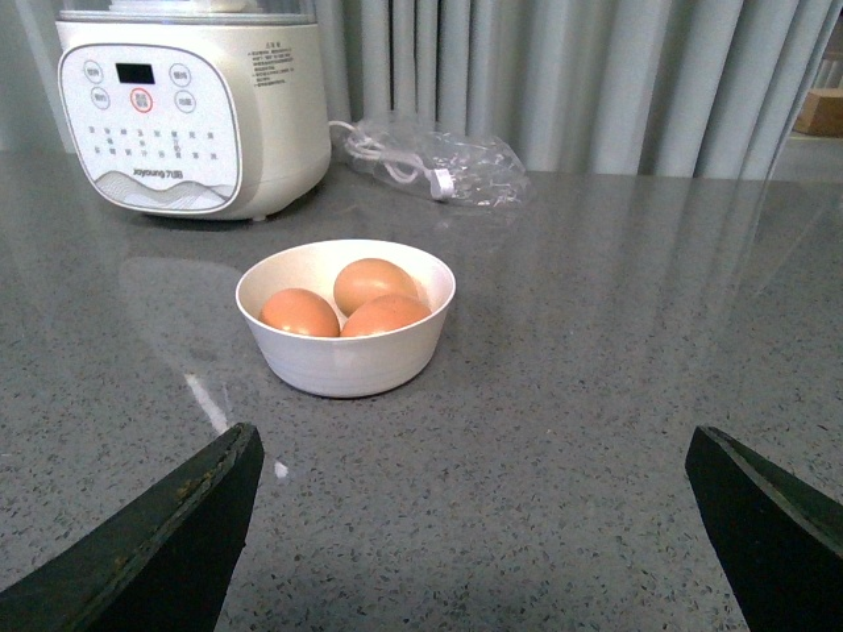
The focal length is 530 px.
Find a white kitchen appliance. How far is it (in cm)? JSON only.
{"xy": [194, 98], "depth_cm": 40.4}
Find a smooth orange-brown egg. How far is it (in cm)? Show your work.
Position in the image: (297, 310)
Edges: (265, 305), (337, 318)
Size in the image = √((337 - 265)² + (318 - 305)²) = 73 px
True size ≈ 3.8 cm
Distance = focal length × true size / size in the image = 530 × 3.8 / 73 = 27.6 cm
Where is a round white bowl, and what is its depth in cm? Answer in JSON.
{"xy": [366, 365], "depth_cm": 25.4}
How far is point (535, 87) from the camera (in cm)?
65.4
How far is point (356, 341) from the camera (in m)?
0.240
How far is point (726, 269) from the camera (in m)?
0.429
